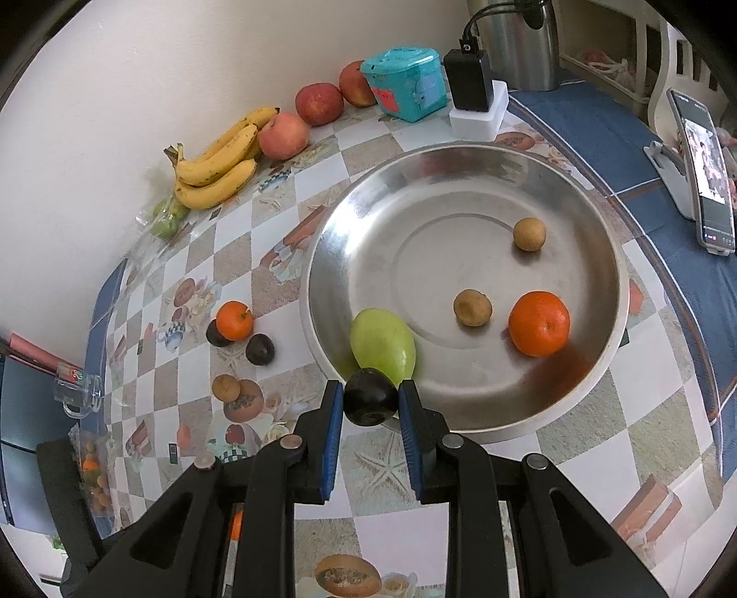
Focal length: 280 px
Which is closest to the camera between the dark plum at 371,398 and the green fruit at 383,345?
The dark plum, I think.

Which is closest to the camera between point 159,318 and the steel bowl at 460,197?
The steel bowl at 460,197, I think.

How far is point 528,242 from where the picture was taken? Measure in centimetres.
It's 17.0 centimetres away.

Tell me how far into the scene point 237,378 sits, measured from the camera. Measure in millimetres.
240 millimetres from the camera.

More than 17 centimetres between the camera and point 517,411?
nope

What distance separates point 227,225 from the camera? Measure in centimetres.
It's roughly 33.4 centimetres from the lens.

